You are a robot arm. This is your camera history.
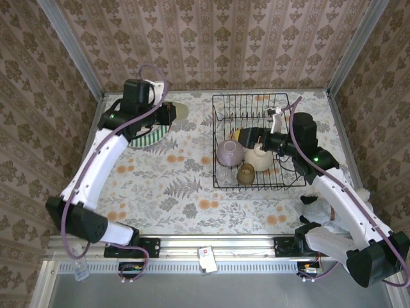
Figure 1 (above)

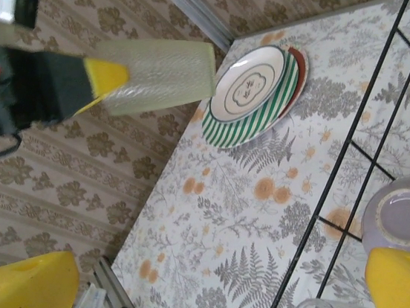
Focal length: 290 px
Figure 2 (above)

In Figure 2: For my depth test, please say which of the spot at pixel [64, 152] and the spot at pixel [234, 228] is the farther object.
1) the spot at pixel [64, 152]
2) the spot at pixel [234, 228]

1) the spot at pixel [64, 152]

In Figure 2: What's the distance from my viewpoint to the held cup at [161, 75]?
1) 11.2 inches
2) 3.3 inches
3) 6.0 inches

1) 11.2 inches

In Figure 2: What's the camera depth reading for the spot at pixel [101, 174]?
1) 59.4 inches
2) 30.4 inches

2) 30.4 inches

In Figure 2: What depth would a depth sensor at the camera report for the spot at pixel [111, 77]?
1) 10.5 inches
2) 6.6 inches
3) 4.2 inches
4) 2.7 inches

1) 10.5 inches

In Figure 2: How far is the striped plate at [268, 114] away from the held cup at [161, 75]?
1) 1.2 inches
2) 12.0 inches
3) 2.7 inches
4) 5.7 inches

2) 12.0 inches

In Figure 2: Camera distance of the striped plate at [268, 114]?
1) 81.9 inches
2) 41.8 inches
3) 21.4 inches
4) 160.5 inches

3) 21.4 inches

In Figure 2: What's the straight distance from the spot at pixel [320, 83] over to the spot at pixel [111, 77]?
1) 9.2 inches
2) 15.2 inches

2) 15.2 inches

